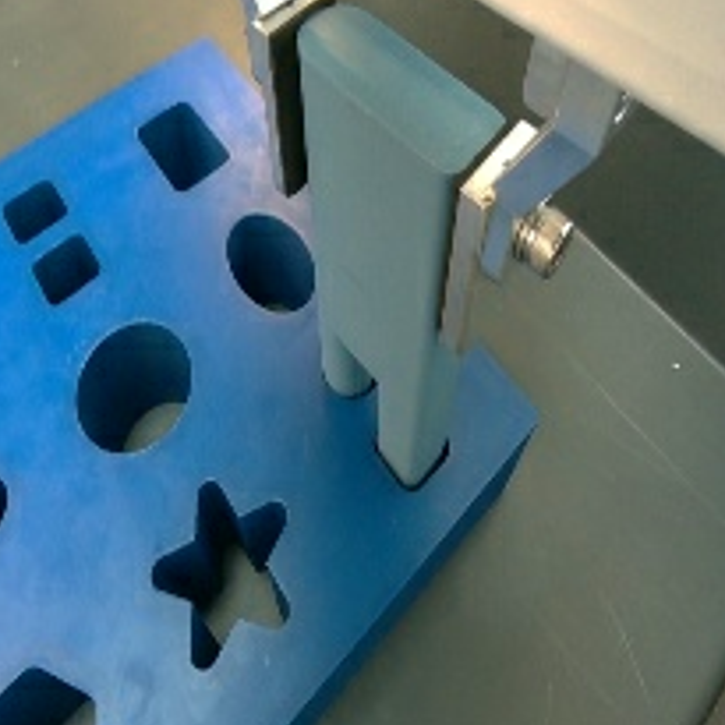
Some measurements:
nearest to cam (the surface at (178, 507)|the surface at (542, 383)) = The surface at (178, 507)
closest between the surface at (37, 1) and the surface at (521, 327) = The surface at (521, 327)
depth at the surface at (716, 263) = 26.7 centimeters
depth of the surface at (571, 83) = 8.9 centimeters
distance camera to the surface at (164, 182) = 25.2 centimeters
